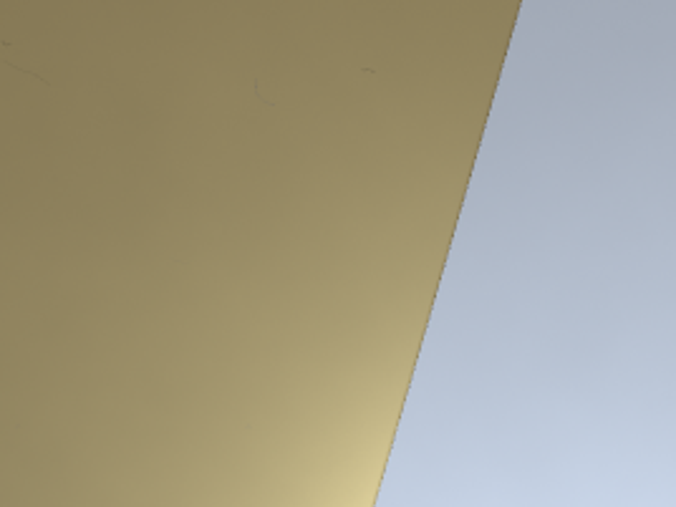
Can you measure the point at column 389, row 238 to the point at column 248, row 94 (centimetres)? About 5.1 centimetres
Is it the point at column 674, row 26 or the point at column 56, row 465 that's closer to the camera? The point at column 674, row 26
Quick one: depth of the point at column 351, row 190 (centimetres)? About 32.0 centimetres
Would the point at column 248, row 94 be more than 60 centimetres from the camera in this shot? (yes/no) No
Camera distance of the point at column 334, row 256 (centimetres)? About 32.6 centimetres
